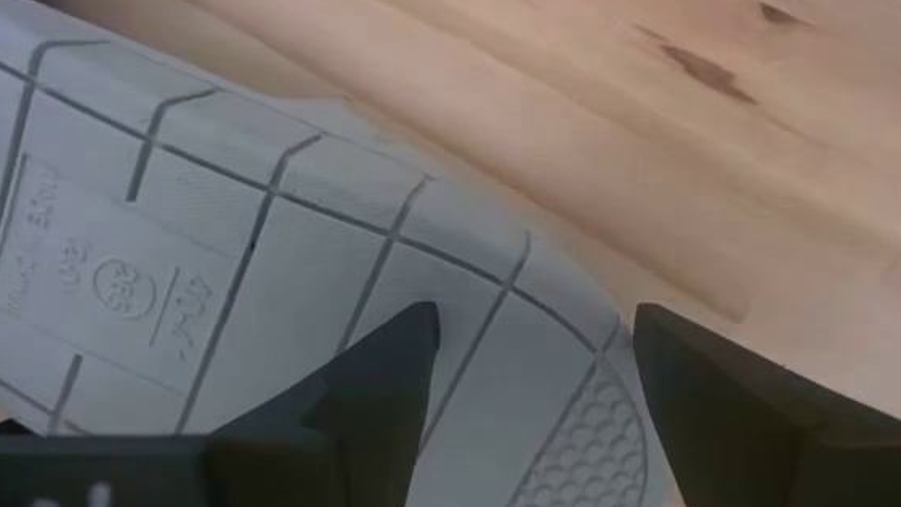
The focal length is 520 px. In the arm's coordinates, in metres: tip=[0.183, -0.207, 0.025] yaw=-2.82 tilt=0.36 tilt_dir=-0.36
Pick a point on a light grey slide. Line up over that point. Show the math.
Light grey slide: pixel (218, 228)
Where the gripper would land: (540, 319)
Gap right in the picture: about -0.059 m
Gap up in the picture: about 0.021 m
Picture right, in the arm's axes = (cos(yaw), sin(yaw)) = (cos(-2.82), sin(-2.82)) = (-0.949, -0.316)
Picture up, in the arm's axes = (-sin(yaw), cos(yaw)) = (0.316, -0.949)
Move = gap right * picture right + gap up * picture up = -0.059 * (-0.949, -0.316) + 0.021 * (0.316, -0.949) = (0.063, -0.001) m
Target = tip + move = (0.183, -0.207) + (0.063, -0.001) = (0.246, -0.208) m
Distance to move = sqrt(0.063^2 + (-0.001)^2) = 0.063 m
Lined up already (within 0.02 m)? 0.063 >= 0.02, so no
